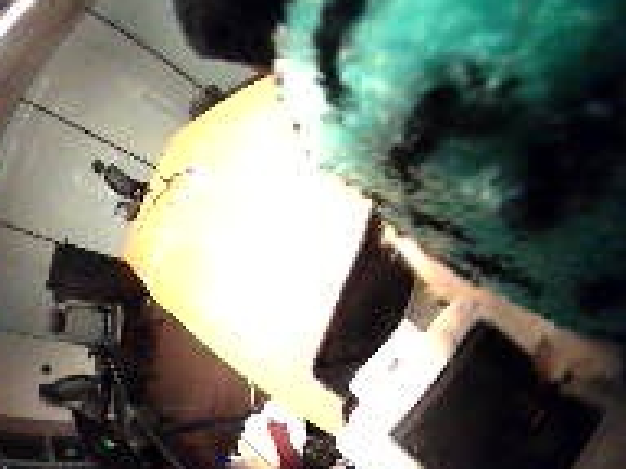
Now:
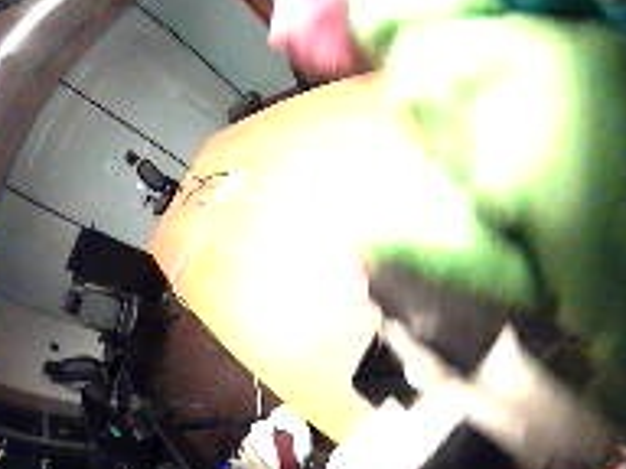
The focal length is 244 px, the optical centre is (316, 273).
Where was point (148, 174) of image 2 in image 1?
[116, 180]
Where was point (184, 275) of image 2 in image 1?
[160, 278]
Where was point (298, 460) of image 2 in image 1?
[296, 449]
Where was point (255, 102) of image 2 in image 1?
[215, 95]
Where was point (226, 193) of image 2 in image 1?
[192, 191]
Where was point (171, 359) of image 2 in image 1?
[161, 365]
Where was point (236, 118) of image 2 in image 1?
[197, 113]
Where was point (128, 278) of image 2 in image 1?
[108, 289]
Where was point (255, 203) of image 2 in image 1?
[221, 198]
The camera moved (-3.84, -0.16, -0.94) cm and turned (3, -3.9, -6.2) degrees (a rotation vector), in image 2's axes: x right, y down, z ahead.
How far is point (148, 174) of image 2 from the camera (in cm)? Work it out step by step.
Same point in image 1: (116, 180)
Lens distortion: too large to triangulate
Depth ≈ 298.2 cm
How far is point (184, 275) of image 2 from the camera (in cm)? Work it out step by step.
Same point in image 1: (160, 278)
Lens distortion: too large to triangulate
Depth ≈ 117.5 cm
